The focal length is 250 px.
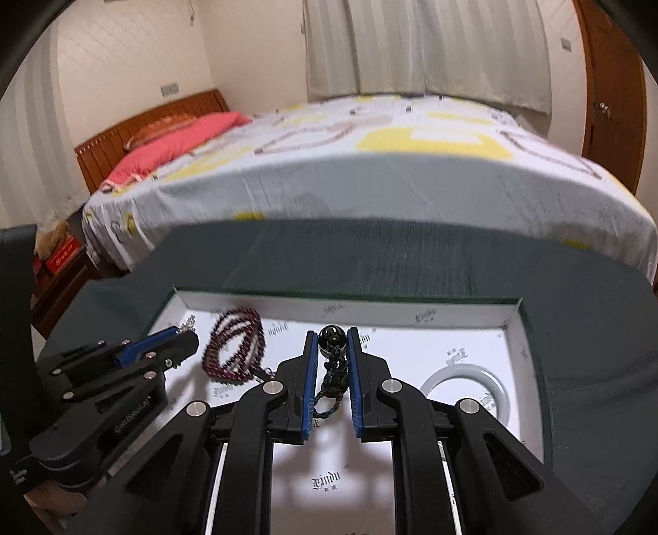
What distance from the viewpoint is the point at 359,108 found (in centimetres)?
87.4

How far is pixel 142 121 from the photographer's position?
3.427 feet

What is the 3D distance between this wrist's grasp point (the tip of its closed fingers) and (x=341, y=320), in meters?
0.075

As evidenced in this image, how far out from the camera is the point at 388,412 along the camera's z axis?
0.215 ft

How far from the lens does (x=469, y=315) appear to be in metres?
0.173

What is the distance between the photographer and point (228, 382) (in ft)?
0.598

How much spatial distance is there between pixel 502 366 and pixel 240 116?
1.668m

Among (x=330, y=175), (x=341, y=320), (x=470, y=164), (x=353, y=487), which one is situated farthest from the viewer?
(x=330, y=175)

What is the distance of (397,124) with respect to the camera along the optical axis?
0.508 metres

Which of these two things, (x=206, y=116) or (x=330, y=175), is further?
(x=206, y=116)

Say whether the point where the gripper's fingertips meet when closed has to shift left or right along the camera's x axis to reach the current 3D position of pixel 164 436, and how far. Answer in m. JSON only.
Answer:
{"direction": "left", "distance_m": 0.046}

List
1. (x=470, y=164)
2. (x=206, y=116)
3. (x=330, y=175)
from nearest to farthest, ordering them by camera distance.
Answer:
(x=470, y=164) < (x=330, y=175) < (x=206, y=116)

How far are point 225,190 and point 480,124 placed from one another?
2.182 ft

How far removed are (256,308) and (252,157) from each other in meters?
0.389

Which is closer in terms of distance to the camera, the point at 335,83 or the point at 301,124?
the point at 301,124

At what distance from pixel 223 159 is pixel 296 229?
0.376 m

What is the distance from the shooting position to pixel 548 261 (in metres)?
0.232

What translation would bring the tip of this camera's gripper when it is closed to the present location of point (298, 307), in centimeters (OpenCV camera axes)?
(-2.9, -1.0, 7.7)

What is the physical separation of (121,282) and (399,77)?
1.690 meters

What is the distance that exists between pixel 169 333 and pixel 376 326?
16.2 cm

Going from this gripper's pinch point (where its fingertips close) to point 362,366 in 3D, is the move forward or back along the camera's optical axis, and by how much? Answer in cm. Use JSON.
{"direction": "back", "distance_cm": 4.5}

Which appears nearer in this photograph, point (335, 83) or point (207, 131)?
point (207, 131)

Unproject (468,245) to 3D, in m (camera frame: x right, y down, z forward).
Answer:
(0.169, -0.037, 0.279)

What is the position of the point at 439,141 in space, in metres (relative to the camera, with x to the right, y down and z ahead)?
(0.176, -0.222, 0.346)

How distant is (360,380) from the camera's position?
77 millimetres

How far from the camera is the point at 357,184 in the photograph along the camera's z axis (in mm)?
354

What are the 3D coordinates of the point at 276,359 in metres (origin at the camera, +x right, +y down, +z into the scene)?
(-0.046, 0.067, 0.193)
